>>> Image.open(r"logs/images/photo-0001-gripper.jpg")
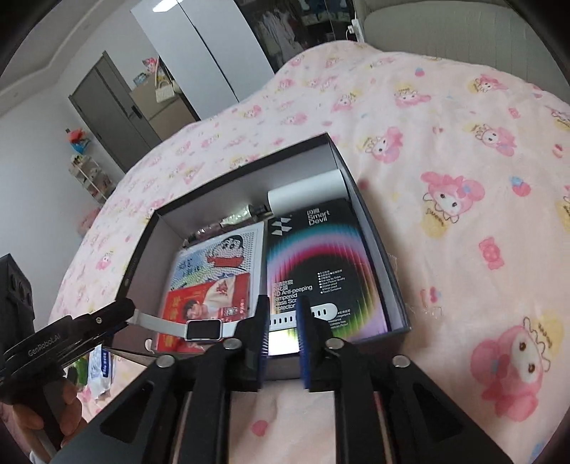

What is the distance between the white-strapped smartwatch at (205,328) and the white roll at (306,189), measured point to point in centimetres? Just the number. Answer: 20
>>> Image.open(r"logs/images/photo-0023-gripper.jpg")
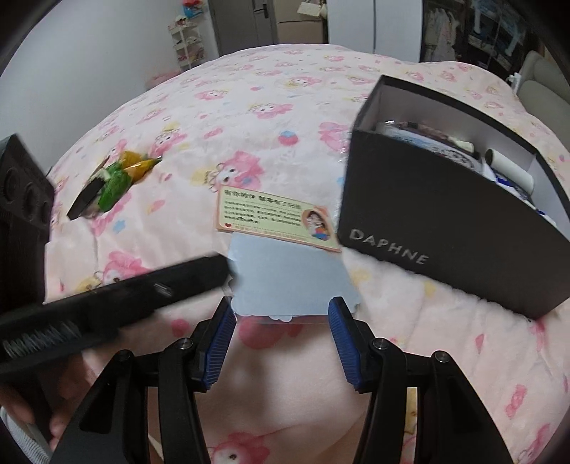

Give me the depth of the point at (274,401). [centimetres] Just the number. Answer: 12
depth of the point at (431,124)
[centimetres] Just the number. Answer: 23
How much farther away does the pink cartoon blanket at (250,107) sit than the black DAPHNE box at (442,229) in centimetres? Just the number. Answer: 24
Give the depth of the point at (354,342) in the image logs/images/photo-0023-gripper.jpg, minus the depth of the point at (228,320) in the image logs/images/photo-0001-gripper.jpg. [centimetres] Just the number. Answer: -13
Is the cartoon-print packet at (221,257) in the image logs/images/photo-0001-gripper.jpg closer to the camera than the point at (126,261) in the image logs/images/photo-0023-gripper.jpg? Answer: No.
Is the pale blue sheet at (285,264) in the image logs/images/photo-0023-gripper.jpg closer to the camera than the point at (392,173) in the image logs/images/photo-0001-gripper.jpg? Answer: Yes.
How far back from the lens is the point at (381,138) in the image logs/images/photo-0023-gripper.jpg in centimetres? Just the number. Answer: 11
